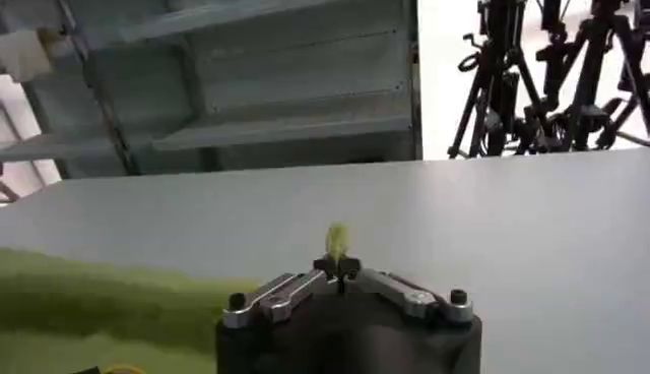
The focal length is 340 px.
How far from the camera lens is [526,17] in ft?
3.956

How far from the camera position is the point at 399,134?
1325 mm

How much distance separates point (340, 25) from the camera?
48.22 inches

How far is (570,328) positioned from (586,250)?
0.098m

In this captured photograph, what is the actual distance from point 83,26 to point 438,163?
1181 mm

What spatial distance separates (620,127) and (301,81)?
1.150 meters

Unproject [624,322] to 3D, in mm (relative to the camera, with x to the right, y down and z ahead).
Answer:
(200, 87, 226)

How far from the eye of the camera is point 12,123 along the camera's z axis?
1837 millimetres

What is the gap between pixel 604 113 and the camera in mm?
1006

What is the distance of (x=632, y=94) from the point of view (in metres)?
1.075

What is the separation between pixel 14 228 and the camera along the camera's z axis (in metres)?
0.531

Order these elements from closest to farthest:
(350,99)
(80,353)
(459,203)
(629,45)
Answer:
(80,353)
(459,203)
(629,45)
(350,99)

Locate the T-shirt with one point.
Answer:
[112,294]

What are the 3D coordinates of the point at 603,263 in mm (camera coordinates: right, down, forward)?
(227, 58, 275)

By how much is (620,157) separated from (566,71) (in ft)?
2.233

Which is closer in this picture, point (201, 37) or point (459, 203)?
point (459, 203)

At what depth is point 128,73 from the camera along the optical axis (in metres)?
1.161

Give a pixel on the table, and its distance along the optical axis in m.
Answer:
[507, 224], 0.342 m

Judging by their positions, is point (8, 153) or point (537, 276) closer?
point (537, 276)
